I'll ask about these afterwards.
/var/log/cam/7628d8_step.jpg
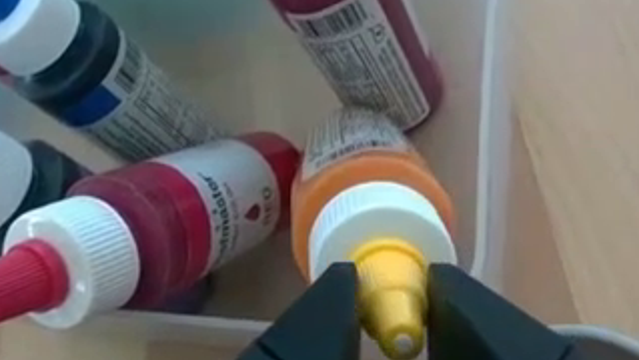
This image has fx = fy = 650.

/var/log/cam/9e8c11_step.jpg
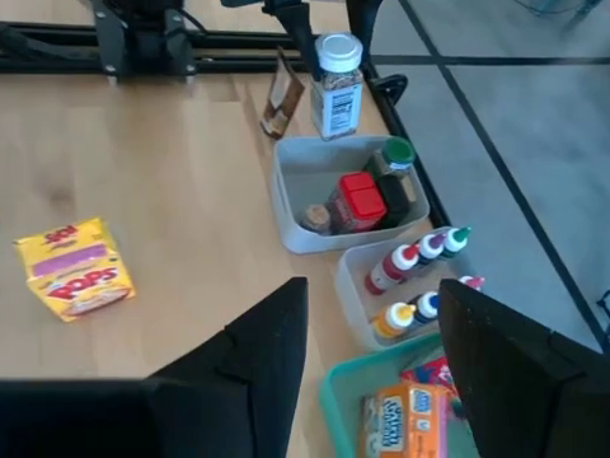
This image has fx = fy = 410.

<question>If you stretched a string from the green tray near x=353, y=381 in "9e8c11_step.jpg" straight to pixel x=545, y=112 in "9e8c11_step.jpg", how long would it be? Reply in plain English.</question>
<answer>About 243.9 cm, straight-line.</answer>
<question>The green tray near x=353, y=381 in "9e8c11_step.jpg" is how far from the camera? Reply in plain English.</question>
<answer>The depth is 48.7 cm.</answer>
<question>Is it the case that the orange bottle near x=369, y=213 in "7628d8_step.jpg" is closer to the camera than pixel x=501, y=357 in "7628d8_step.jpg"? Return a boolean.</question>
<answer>False</answer>
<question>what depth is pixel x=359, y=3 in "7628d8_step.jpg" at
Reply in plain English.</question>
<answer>16.3 cm from the camera.</answer>
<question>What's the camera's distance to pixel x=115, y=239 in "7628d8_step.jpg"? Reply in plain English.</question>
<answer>14.2 cm or so.</answer>
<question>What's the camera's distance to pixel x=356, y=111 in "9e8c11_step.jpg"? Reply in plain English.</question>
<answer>Approximately 42.7 cm.</answer>
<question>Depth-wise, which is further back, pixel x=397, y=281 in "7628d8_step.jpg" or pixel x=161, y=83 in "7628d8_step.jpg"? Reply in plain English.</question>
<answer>Probably pixel x=161, y=83 in "7628d8_step.jpg".</answer>
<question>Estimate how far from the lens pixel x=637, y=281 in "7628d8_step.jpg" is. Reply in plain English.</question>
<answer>I'd say 17.3 cm.</answer>
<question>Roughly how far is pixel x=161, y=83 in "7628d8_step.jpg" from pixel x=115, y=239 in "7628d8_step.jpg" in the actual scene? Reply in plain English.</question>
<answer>About 7.8 cm.</answer>
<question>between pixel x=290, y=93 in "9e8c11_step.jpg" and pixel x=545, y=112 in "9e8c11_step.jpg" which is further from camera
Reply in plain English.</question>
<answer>Pixel x=545, y=112 in "9e8c11_step.jpg", by depth.</answer>
